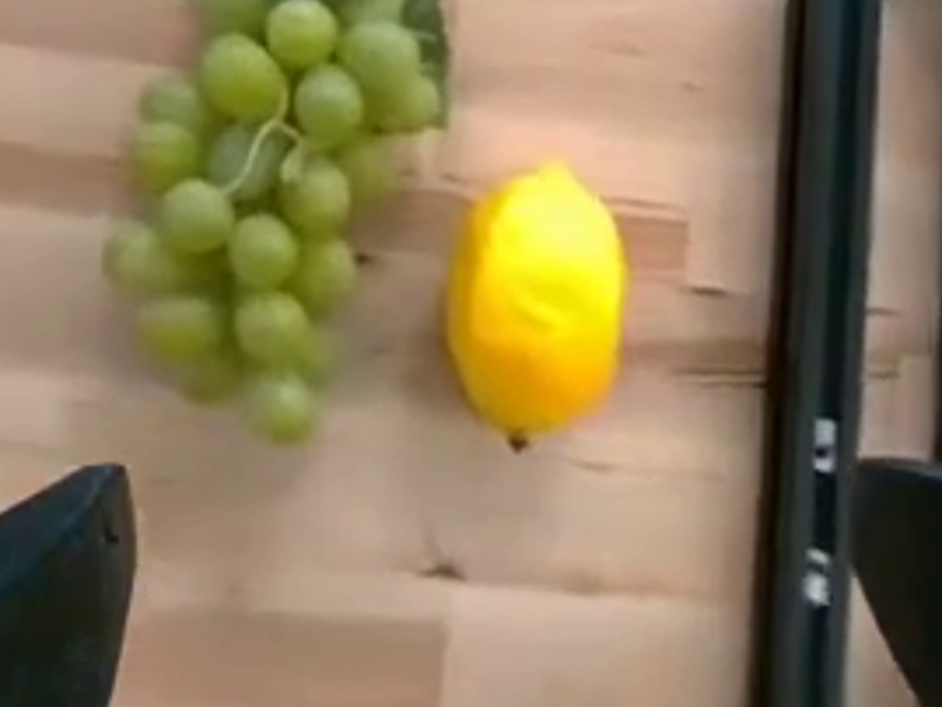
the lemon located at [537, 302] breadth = 4.5 centimeters
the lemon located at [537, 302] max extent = 6.9 centimeters
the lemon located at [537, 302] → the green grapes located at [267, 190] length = 7.1 centimeters
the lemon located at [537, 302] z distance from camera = 28.0 centimeters
